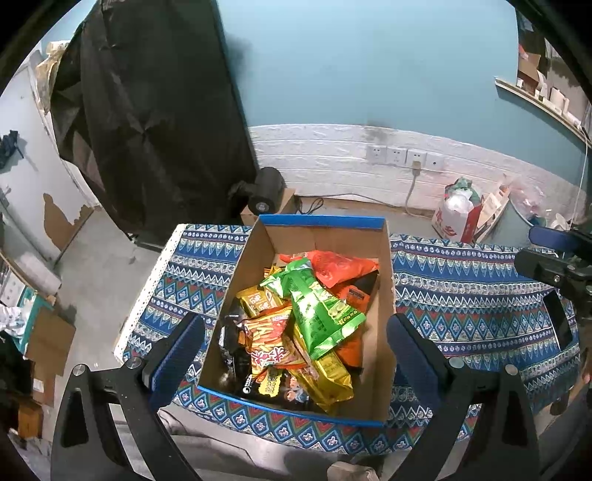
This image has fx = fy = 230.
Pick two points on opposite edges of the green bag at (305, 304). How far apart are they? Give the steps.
Physical span ~ 12.3 cm
Edges: (277, 274), (342, 342)
Span in the image = sqrt((342 - 277)**2 + (342 - 274)**2) = 94 px
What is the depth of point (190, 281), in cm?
48.5
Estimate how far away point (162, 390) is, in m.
0.060
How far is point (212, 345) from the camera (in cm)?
27.2
